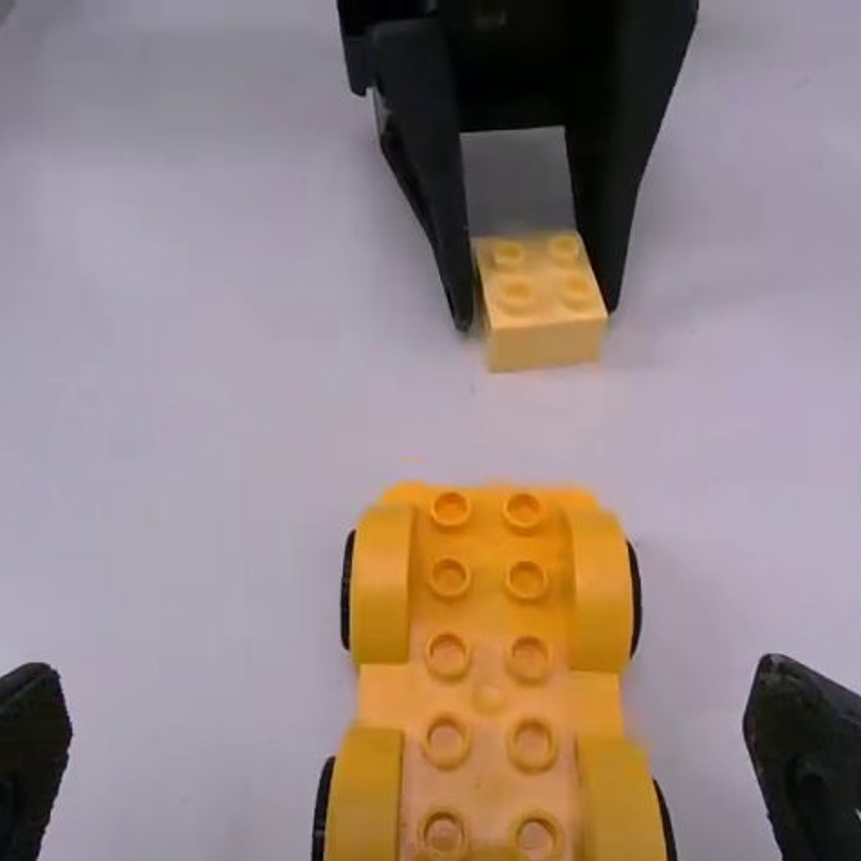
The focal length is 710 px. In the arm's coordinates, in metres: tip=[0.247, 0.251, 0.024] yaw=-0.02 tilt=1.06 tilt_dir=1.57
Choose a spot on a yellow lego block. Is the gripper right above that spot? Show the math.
Yellow lego block: at (547, 314)
Spot straight below the gripper: (414, 759)
Error right in the picture ≈ 0.037 m
Error up in the picture ≈ 0.112 m
Picture right, in the arm's axes = (cos(yaw), sin(yaw)) = (cos(-0.02), sin(-0.02)) = (1.000, -0.020)
Picture up, in the arm's axes = (-sin(yaw), cos(yaw)) = (0.020, 1.000)
Move = error right · picture right + error up · picture up = 0.037 · (1.000, -0.020) + 0.112 · (0.020, 1.000) = (0.039, 0.111) m
Target = tip + move = (0.247, 0.251) + (0.039, 0.111) = (0.286, 0.362) m
Distance to move = √(0.039² + 0.111²) = 0.118 m
Lined up (within 0.02 m)? 0.118 ≥ 0.02, so no
